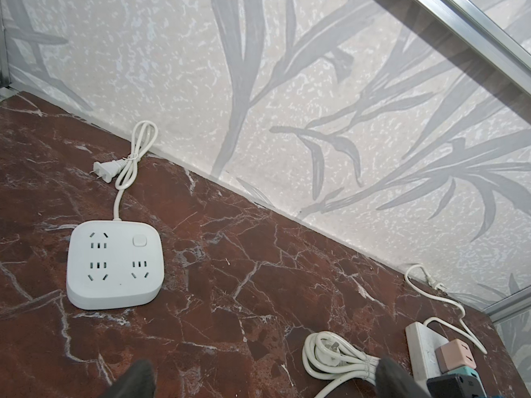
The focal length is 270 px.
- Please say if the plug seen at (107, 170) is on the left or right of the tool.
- left
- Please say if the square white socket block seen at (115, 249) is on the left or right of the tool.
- left
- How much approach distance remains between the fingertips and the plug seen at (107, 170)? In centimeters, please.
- 33.7 centimeters
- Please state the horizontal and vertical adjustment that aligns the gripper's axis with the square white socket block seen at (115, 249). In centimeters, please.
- left by 17.3 centimeters / down by 8.7 centimeters
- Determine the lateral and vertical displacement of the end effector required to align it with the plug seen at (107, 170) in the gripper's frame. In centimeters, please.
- left by 23.0 centimeters / down by 3.5 centimeters
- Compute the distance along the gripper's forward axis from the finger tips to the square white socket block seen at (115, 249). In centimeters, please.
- 21.4 centimeters
